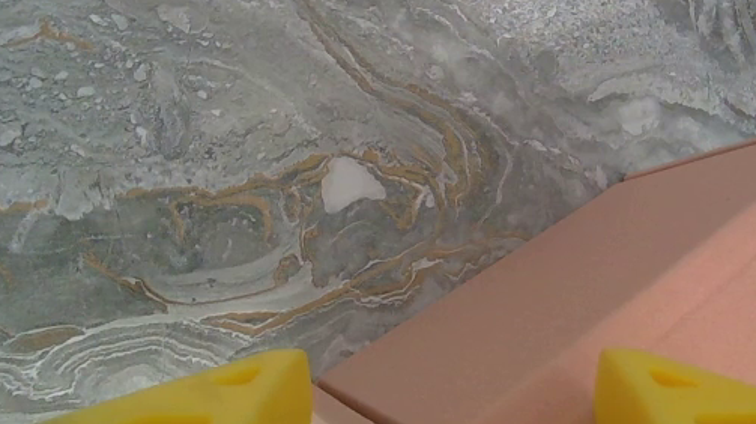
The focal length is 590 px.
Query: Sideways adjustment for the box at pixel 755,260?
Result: Approximately 6.1 cm right.
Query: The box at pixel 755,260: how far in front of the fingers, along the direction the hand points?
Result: About 2.9 cm.
